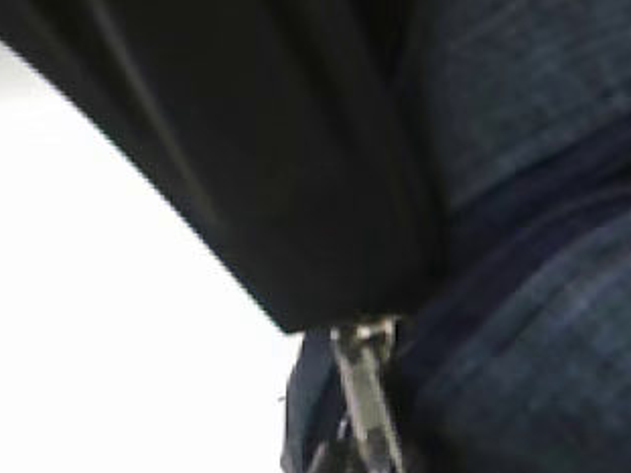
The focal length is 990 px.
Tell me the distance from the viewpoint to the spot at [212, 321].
391 mm, roughly.

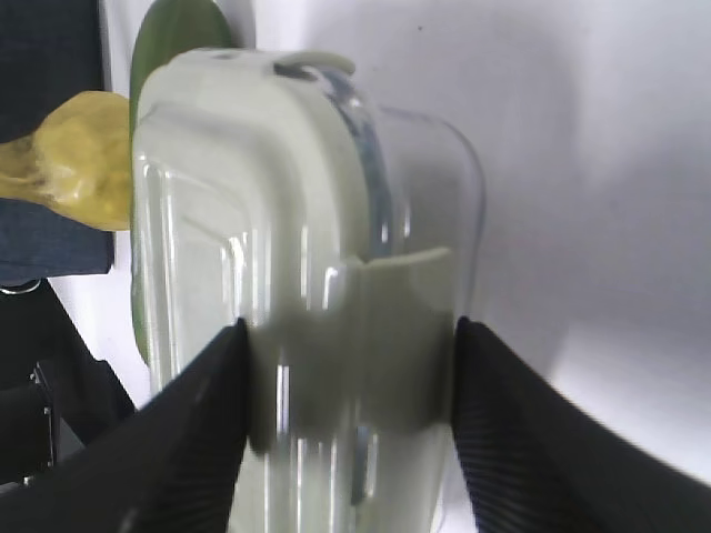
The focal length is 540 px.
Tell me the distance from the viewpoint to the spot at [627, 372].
122 mm, roughly.

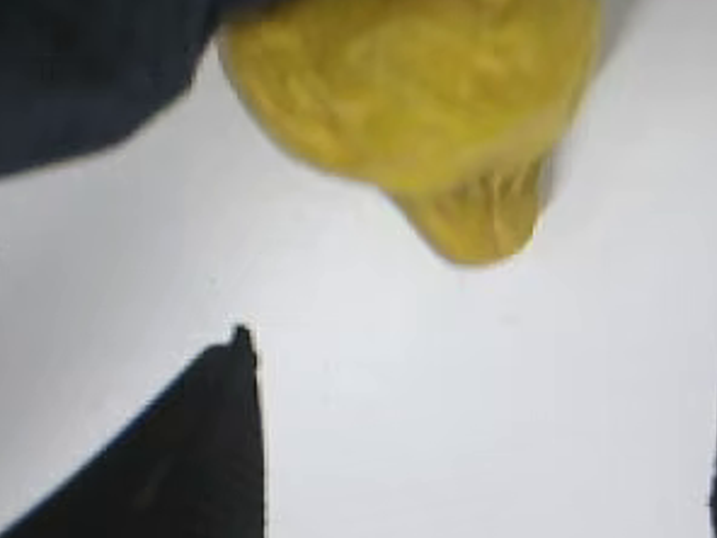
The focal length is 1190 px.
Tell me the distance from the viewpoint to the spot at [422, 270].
312 mm, roughly.

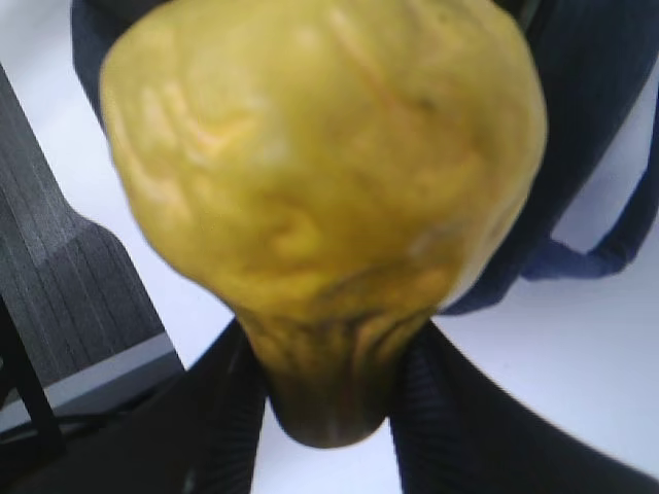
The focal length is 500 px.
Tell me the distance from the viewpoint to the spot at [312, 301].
74 mm, roughly.

